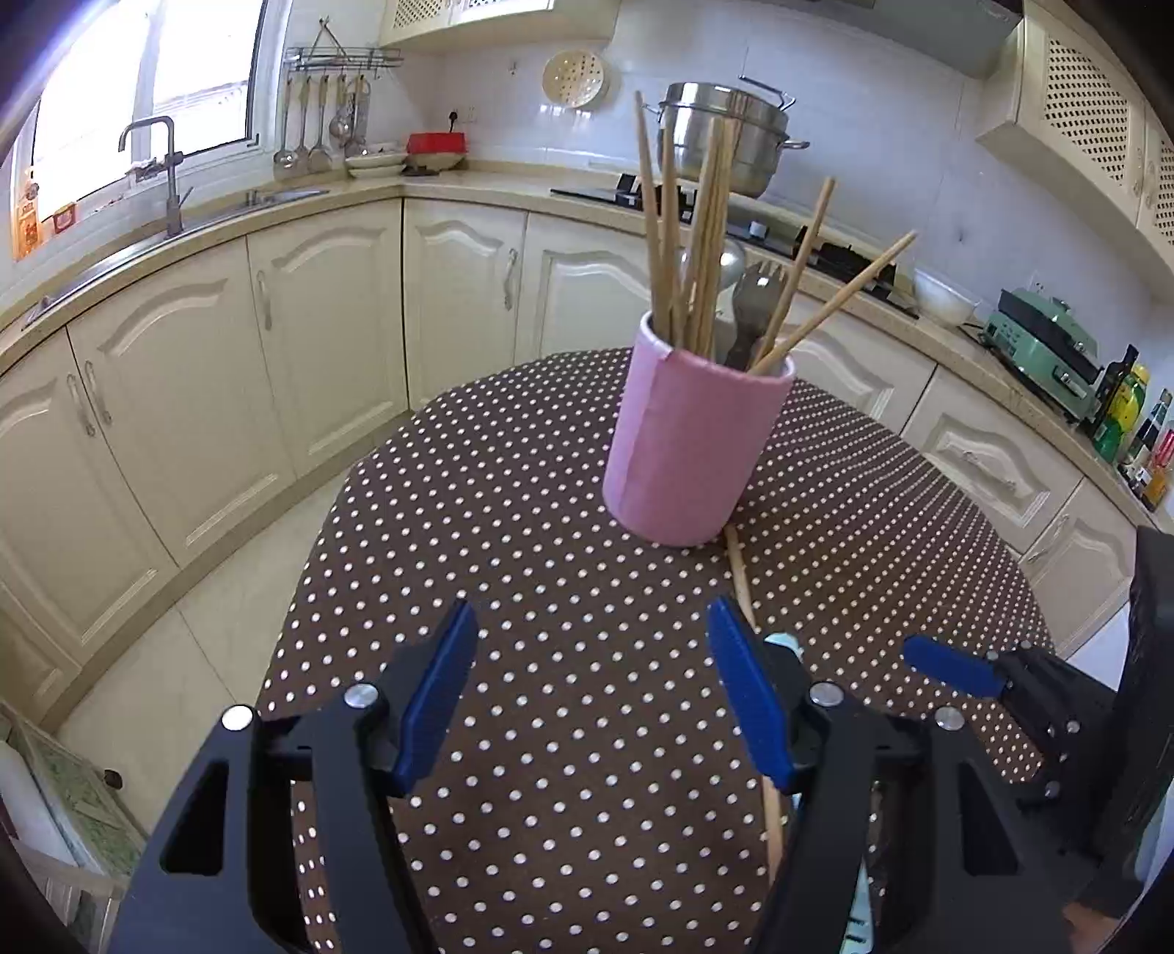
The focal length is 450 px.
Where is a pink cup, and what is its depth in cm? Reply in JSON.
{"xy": [695, 422], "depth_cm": 19.8}
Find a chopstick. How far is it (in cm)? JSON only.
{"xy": [784, 299], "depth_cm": 21.4}
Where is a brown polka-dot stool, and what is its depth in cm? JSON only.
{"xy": [588, 809], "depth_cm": 14.3}
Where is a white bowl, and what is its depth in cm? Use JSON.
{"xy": [943, 303], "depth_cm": 61.2}
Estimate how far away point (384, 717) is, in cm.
7.0
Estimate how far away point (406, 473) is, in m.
0.263
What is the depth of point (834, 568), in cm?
26.0
